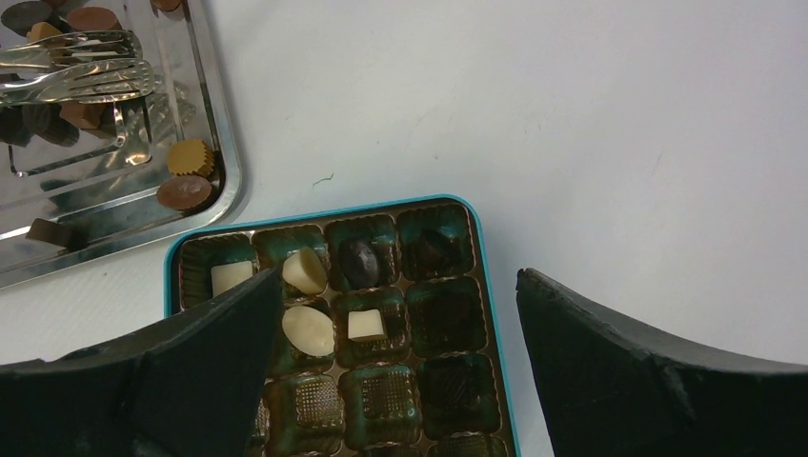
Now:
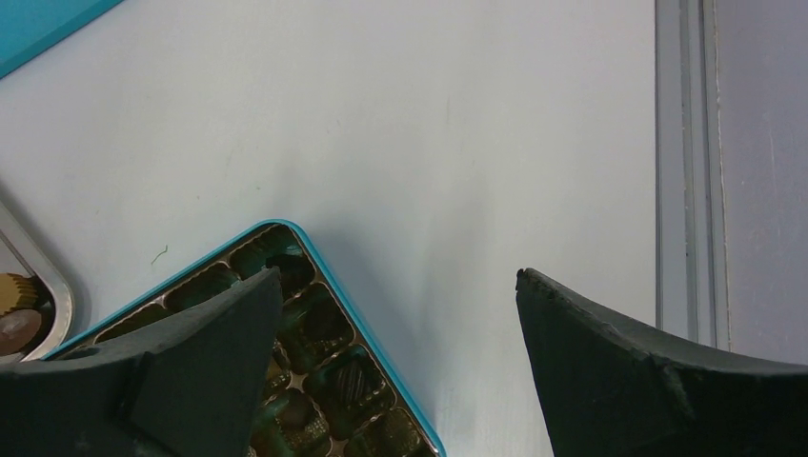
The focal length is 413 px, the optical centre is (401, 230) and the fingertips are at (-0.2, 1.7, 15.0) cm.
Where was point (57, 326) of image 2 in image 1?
[219, 204]
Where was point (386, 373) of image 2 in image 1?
[504, 398]
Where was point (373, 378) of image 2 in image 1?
[480, 392]
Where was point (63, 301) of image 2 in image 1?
[232, 184]
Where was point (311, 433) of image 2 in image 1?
[388, 411]
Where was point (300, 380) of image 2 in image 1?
[416, 362]
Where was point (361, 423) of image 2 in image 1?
[452, 431]
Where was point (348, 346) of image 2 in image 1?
[474, 352]
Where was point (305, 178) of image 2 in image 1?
[487, 165]
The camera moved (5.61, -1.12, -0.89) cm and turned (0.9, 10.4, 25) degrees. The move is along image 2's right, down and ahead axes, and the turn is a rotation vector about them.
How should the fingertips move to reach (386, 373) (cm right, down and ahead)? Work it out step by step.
Match in image 1: (504, 398)
Lens distortion: small
With the camera's turn undone = (504, 398) rotated by (-0.9, -10.4, -25) degrees = (489, 357)
Shift in x = 489 - 386 = 103 px
Pixels from centre = 489 - 401 = 88 px
Depth = (focal length × move right - pixels from centre × move ahead) / shift = (413 × 5.61 - 88 × (-0.89)) / 103 = (2316.93 - (-78.32)) / 103 = 2395.25 / 103 = 23.3 cm
Right of the camera = (x - centre x) × depth / focal length = (386 - 401) × 23.3 / 413 = -0.8 cm
Down from the camera = (y - centre y) × depth / focal length = (373 - 230) × 23.3 / 413 = 8.1 cm
Offset = (right, down, depth) - fingertips = (-0.8, 8.1, 23.3) - (-0.2, 1.7, 15.0) = (-0.6, 6.4, 8.3) cm
Between the fingers? no
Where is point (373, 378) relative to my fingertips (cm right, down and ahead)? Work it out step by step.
Match in image 1: (480, 392)
Lens distortion: small
With the camera's turn undone = (480, 392) rotated by (-0.9, -10.4, -25) degrees = (467, 362)
Shift in x = 467 - 373 = 94 px
Pixels from centre = 467 - 401 = 66 px
Depth = (focal length × move right - pixels from centre × move ahead) / shift = (413 × 5.61 - 66 × (-0.89)) / 94 = (2316.93 - (-58.74)) / 94 = 2375.67 / 94 = 25.3 cm
Right of the camera = (x - centre x) × depth / focal length = (373 - 401) × 25.3 / 413 = -1.7 cm
Down from the camera = (y - centre y) × depth / focal length = (378 - 230) × 25.3 / 413 = 9.1 cm
Offset = (right, down, depth) - fingertips = (-1.7, 9.1, 25.3) - (-0.2, 1.7, 15.0) = (-1.5, 7.4, 10.3) cm
Between the fingers? no
